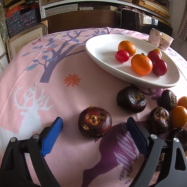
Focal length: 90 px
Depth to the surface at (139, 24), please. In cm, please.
approx. 167.6 cm
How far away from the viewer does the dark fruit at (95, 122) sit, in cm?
approx. 9.6 cm
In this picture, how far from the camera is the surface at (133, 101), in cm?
approx. 11.1 cm
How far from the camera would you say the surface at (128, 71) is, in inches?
approx. 6.7 in
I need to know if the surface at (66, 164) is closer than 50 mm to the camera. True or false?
false
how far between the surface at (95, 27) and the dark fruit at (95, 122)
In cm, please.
approx. 112.4 cm
